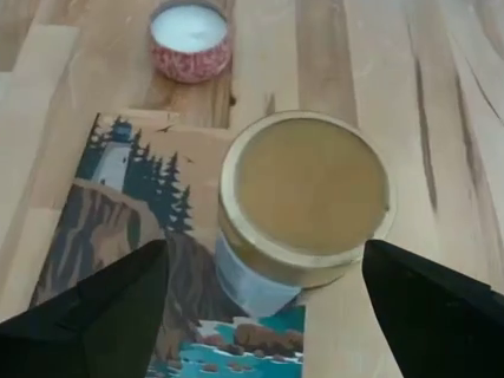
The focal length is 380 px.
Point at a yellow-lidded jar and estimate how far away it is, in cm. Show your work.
Location: (306, 206)
Edge pixels: (250, 126), (333, 279)
Apparent span = sqrt((333 - 250)^2 + (279 - 126)^2) = 174 px
Physical span: about 5.7 cm
Distance = focal length * physical span / apparent span = 380 * 5.7 / 174 = 12.4 cm
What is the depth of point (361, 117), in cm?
28.4
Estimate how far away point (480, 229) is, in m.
0.245
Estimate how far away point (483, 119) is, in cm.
28.7
